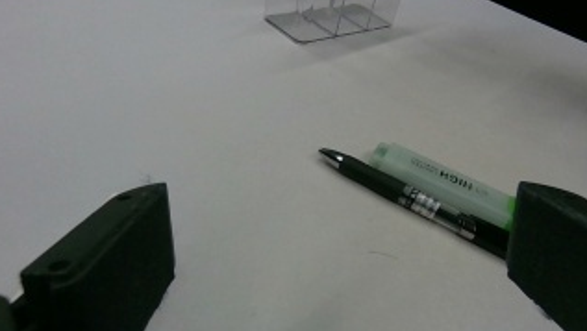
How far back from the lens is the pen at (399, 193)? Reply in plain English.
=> Around 8.7 in.
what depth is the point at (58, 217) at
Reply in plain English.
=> It's about 7.3 in away.
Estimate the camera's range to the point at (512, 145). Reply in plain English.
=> Maybe 11.4 in.
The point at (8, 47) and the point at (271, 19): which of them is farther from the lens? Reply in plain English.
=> The point at (271, 19) lies farther out.
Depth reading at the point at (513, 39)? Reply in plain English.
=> Approximately 17.7 in.
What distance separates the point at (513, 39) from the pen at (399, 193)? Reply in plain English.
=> Somewhere around 13.4 in.
